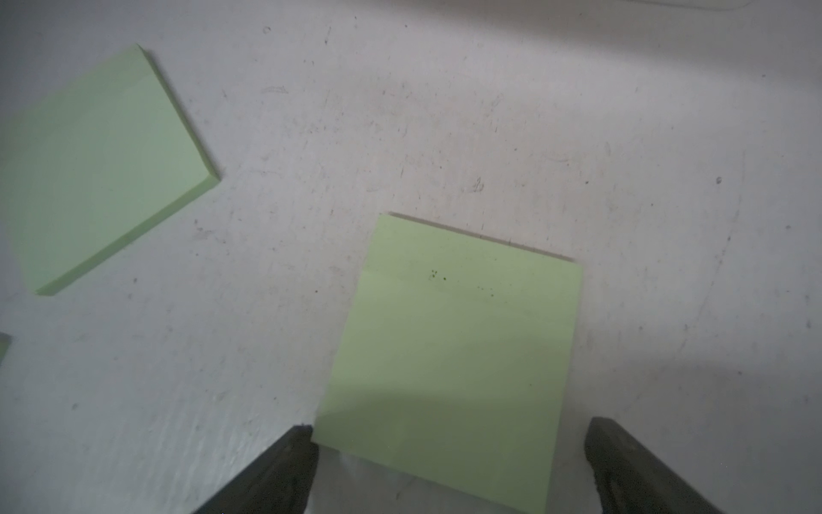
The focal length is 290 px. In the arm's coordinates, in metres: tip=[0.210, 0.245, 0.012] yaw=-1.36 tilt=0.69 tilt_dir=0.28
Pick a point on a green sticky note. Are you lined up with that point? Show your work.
Green sticky note: pixel (441, 404)
Going straight down, the gripper lands at: (441, 430)
Gap right in the picture ~ 0.000 m
Gap up in the picture ~ 0.007 m
Picture right, in the arm's axes = (cos(yaw), sin(yaw)) = (cos(-1.36), sin(-1.36)) = (0.209, -0.978)
Picture up, in the arm's axes = (-sin(yaw), cos(yaw)) = (0.978, 0.209)
Move = gap right * picture right + gap up * picture up = 0.000 * (0.209, -0.978) + 0.007 * (0.978, 0.209) = (0.007, 0.001) m
Target = tip + move = (0.210, 0.245) + (0.007, 0.001) = (0.217, 0.246) m
Distance to move = sqrt(0.007**2 + 0.001**2) = 0.007 m
Lined up (within 0.02 m)? 0.007 < 0.02, so yes
